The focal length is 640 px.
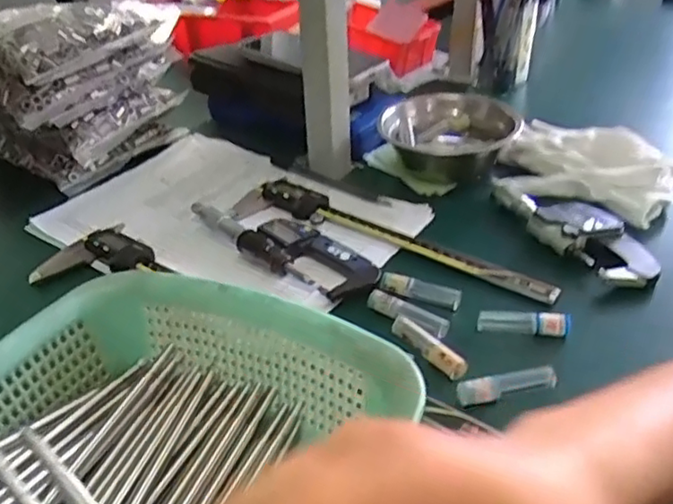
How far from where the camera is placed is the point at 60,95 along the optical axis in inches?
22.17

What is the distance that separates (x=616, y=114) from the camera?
1.358 metres

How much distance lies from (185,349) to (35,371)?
8.4 cm

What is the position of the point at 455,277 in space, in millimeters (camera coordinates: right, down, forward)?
(86, 19, 468)

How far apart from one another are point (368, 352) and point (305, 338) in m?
0.037

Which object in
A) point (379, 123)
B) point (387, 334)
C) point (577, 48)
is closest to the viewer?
point (387, 334)

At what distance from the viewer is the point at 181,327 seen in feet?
1.227

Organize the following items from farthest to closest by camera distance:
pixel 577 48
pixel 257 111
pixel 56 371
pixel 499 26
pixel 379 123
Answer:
pixel 577 48, pixel 499 26, pixel 257 111, pixel 379 123, pixel 56 371

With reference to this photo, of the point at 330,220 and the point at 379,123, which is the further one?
the point at 379,123

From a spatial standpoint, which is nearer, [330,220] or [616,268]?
[616,268]

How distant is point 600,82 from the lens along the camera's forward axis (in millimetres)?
1234

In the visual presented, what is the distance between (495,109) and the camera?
60.3 centimetres

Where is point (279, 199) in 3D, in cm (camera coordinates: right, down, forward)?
(-5.0, -4.6, 55.7)

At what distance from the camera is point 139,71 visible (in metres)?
0.638

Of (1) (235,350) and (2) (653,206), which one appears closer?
(1) (235,350)

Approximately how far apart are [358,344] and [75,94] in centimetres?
40.2

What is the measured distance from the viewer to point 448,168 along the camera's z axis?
56.1 cm

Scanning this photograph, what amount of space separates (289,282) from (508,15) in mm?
427

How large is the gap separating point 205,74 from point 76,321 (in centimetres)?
39.8

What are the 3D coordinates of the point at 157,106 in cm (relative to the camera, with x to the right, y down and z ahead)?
(-18.4, -14.9, 64.5)

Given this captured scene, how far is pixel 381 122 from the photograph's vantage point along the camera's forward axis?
0.593m

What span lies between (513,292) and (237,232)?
0.217m

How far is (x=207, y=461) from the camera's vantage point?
1.059 feet
